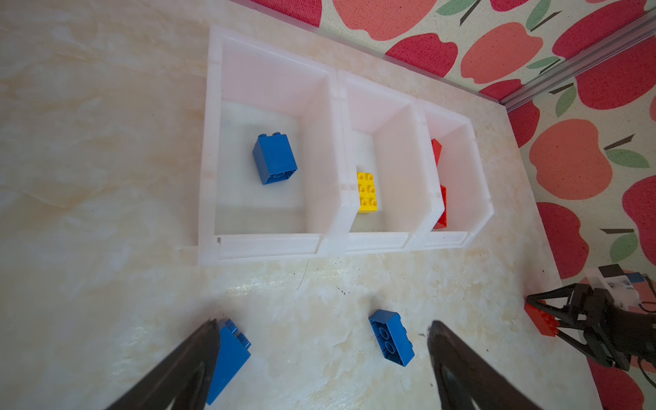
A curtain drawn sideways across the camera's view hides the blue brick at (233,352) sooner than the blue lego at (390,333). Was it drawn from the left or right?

left

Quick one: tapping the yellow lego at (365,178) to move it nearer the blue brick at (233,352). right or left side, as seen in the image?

right

